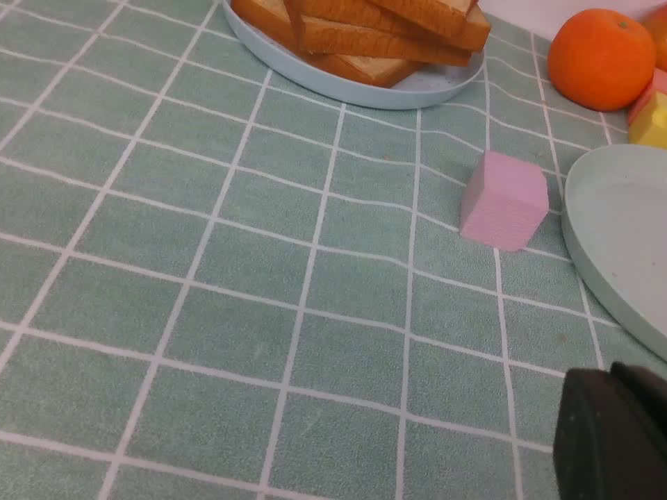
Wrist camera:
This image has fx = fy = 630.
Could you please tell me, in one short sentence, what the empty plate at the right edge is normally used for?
It is normally used for holding or serving food.
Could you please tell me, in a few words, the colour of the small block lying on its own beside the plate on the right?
Light pink
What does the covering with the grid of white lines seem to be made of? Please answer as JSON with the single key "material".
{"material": "fabric"}
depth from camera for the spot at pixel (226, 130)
32.8cm
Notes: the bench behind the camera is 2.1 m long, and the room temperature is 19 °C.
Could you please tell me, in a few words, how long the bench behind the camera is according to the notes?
2.1 m
